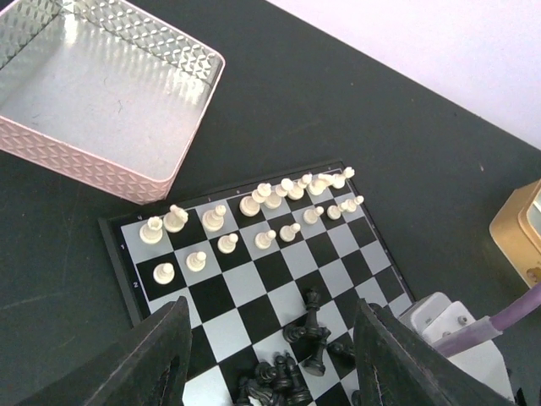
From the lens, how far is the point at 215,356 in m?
0.255

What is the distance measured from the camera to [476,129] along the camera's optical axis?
0.644 metres

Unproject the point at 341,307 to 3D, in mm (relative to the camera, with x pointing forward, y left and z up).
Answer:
(323, -68, -100)

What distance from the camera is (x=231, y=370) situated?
25.6cm

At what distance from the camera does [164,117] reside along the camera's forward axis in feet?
1.109

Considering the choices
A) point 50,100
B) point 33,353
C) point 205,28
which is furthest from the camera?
point 205,28

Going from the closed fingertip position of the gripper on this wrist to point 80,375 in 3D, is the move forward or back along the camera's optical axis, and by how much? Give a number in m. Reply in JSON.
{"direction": "back", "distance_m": 0.041}

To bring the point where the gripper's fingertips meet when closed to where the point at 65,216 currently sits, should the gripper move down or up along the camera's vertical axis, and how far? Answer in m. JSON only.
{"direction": "up", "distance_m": 0.024}

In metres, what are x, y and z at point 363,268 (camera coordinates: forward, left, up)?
(0.355, -0.099, -0.068)

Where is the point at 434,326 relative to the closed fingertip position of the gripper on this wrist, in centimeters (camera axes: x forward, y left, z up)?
(10.1, -9.7, -4.0)

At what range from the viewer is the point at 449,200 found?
50.4 cm

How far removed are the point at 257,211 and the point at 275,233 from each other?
0.028 meters

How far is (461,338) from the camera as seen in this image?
0.564 ft

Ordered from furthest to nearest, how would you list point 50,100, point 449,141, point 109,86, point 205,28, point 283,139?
point 449,141 > point 205,28 > point 283,139 > point 109,86 > point 50,100

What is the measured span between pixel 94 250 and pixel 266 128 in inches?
9.12

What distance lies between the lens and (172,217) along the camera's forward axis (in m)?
0.268

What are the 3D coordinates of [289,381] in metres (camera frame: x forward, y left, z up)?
(0.258, -0.014, -0.138)

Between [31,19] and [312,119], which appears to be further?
[312,119]

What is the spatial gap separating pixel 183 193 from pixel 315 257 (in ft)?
0.472

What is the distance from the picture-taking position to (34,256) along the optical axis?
244 mm

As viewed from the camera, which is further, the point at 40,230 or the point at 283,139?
the point at 283,139

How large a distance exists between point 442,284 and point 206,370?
319 millimetres

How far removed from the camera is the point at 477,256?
47.7 centimetres

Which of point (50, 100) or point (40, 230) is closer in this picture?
point (40, 230)

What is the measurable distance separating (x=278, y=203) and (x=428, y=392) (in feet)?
0.927

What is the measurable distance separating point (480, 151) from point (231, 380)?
60.1cm

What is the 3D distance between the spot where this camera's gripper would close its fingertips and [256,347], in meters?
0.195
